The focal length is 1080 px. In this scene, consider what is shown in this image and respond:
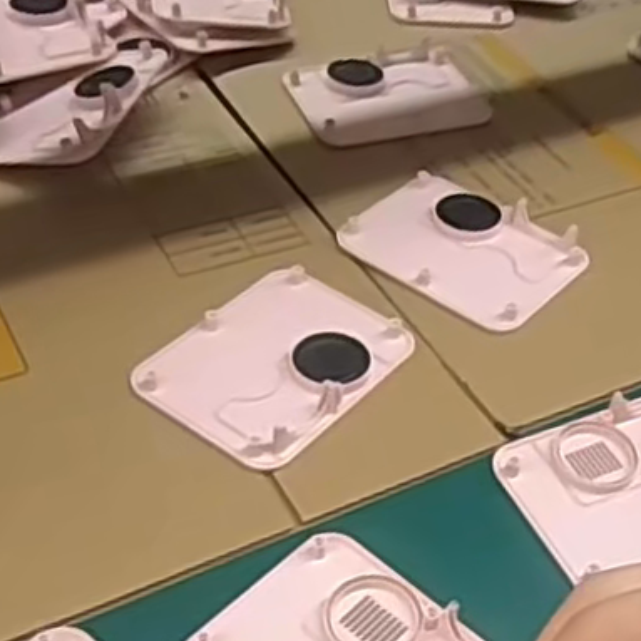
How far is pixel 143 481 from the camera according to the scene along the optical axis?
0.498m

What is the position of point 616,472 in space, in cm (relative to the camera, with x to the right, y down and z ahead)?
(14.4, 7.4, 51.4)

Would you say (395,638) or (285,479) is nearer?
(395,638)

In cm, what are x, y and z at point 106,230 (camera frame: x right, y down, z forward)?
(-12.3, -5.1, 63.5)

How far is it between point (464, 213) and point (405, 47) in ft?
0.650

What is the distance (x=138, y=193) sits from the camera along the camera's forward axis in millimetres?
664

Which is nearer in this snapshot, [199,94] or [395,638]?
[395,638]

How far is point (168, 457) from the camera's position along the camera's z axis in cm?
50.6

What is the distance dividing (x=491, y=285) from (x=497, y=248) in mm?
32

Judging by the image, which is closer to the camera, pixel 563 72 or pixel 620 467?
pixel 620 467

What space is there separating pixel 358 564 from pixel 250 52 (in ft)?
1.450

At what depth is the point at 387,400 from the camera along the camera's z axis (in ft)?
1.762

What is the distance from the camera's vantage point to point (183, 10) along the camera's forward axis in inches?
30.35

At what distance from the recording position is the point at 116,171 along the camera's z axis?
0.680 meters

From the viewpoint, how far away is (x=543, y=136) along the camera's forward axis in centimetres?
72.9

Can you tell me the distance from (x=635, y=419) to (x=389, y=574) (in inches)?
6.30

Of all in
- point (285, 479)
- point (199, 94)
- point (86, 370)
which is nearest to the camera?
point (285, 479)

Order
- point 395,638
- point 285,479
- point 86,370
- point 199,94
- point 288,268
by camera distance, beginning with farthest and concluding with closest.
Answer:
1. point 199,94
2. point 288,268
3. point 86,370
4. point 285,479
5. point 395,638

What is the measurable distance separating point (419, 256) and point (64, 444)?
0.225 metres

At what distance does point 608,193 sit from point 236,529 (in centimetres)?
34.8

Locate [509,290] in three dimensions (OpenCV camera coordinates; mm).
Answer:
(107, -16, 601)

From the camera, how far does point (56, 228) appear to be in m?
0.632

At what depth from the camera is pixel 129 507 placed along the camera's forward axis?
1.604 feet
